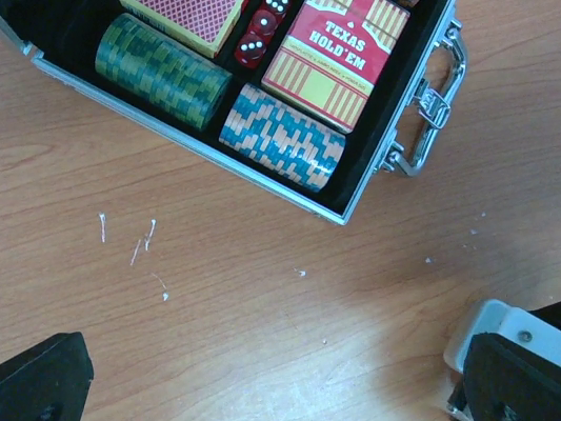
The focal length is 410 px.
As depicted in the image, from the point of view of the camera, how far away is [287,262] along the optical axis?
28.1 centimetres

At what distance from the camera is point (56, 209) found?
255 millimetres

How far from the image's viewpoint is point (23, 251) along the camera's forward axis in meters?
0.252

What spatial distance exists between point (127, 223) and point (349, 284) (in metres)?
0.155

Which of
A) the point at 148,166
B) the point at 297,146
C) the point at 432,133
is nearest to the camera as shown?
the point at 297,146

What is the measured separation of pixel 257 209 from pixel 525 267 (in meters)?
0.209

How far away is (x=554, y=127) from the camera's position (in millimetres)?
319

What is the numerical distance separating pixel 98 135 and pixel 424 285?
0.246 m

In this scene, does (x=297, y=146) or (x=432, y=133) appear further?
(x=432, y=133)

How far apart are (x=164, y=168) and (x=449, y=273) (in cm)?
21.5

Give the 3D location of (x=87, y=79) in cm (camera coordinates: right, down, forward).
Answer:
(-11.0, -7.5, 23.3)

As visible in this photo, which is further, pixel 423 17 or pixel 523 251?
pixel 523 251

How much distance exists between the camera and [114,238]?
0.858 feet

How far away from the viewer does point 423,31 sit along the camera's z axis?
0.876ft

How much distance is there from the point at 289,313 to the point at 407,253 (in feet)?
0.311

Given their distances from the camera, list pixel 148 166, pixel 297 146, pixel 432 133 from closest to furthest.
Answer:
pixel 297 146 → pixel 148 166 → pixel 432 133

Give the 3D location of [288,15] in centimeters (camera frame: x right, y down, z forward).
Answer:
(0.5, -12.6, 26.5)

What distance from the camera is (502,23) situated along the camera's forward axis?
1.025 ft

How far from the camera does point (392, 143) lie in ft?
0.855

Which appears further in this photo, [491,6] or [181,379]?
[491,6]

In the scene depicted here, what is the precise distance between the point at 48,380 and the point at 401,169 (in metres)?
0.243

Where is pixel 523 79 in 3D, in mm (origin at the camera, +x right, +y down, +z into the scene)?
(186, -100, 315)

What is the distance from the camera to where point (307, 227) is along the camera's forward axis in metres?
0.284
